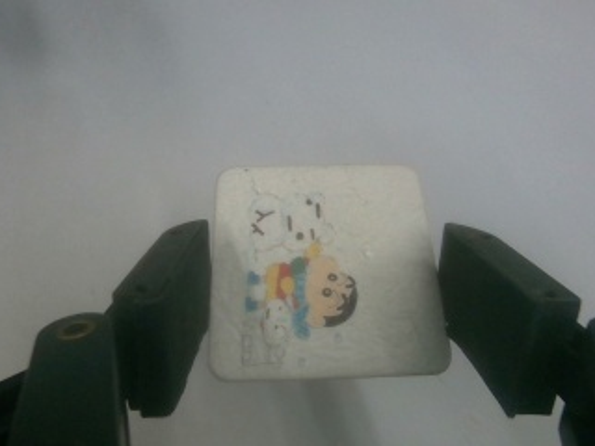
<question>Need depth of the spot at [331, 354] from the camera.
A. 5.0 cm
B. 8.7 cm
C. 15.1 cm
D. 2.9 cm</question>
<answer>B. 8.7 cm</answer>
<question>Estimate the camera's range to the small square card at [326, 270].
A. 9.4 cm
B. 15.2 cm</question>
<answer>A. 9.4 cm</answer>
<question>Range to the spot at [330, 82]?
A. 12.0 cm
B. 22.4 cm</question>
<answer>B. 22.4 cm</answer>
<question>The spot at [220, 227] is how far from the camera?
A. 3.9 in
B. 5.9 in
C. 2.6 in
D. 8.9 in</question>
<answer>A. 3.9 in</answer>
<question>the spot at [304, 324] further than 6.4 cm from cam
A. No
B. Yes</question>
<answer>B. Yes</answer>
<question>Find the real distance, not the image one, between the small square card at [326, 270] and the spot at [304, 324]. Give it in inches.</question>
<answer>0.5 in.</answer>
